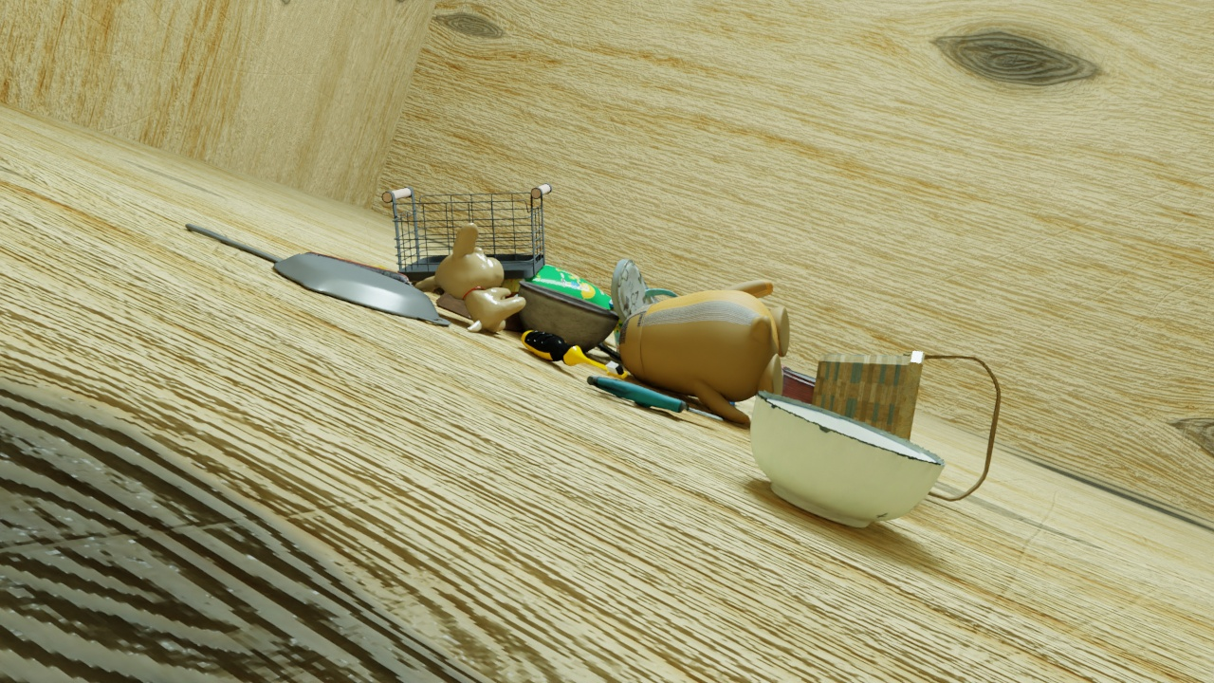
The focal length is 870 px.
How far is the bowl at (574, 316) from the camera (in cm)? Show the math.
Edges: (518, 291), (617, 324)
Physical span ≈ 13.9 cm
Span in the image = sqrt((617 - 518)^2 + (324 - 291)^2) = 104 px
Depth = focal length * physical span / span in the image = 870 * 13.9 / 104 = 116.3 cm
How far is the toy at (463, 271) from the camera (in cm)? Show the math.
Edges: (446, 255), (516, 313)
Physical span ≈ 11.0 cm
Span in the image = sqrt((516 - 446)^2 + (313 - 255)^2) = 91 px
Depth = focal length * physical span / span in the image = 870 * 11.0 / 91 = 105.2 cm
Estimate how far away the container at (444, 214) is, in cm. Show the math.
Edges: (382, 196), (549, 191)
Physical span ≈ 26.0 cm
Span in the image = sqrt((549 - 382)^2 + (196 - 191)^2) = 167 px
Depth = focal length * physical span / span in the image = 870 * 26.0 / 167 = 135.4 cm
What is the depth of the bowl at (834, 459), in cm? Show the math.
Edges: (750, 426), (930, 490)
Physical span ≈ 15.3 cm
Span in the image = sqrt((930 - 750)^2 + (490 - 426)^2) = 191 px
Depth = focal length * physical span / span in the image = 870 * 15.3 / 191 = 69.7 cm
